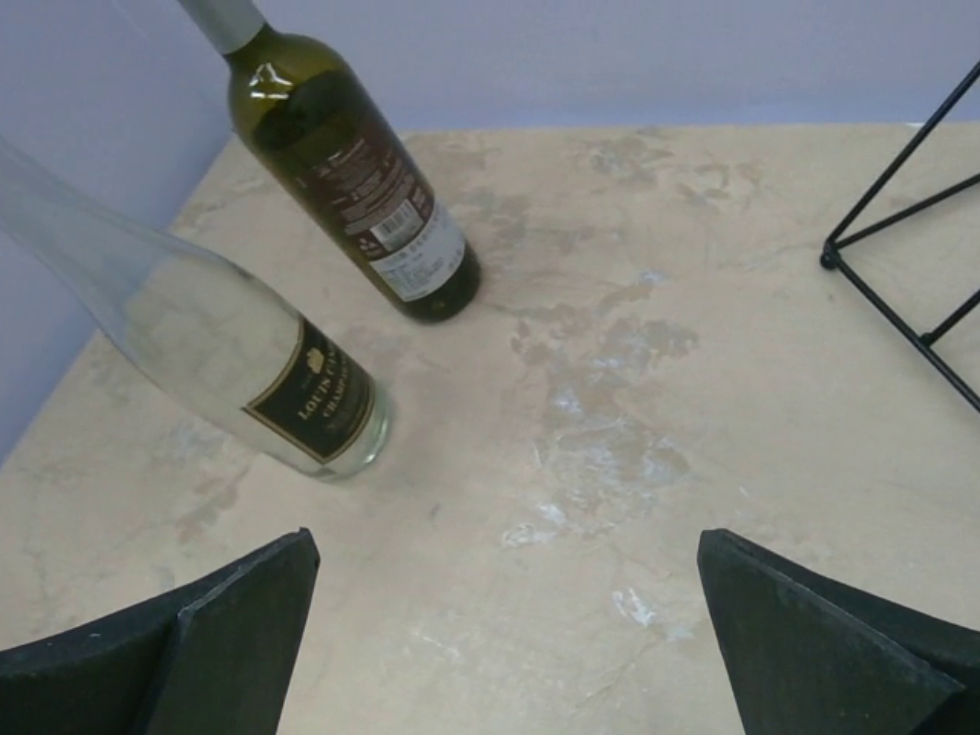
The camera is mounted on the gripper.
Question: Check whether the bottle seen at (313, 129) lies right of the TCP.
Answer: no

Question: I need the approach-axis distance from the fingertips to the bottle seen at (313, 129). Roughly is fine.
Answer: Around 11 inches forward.

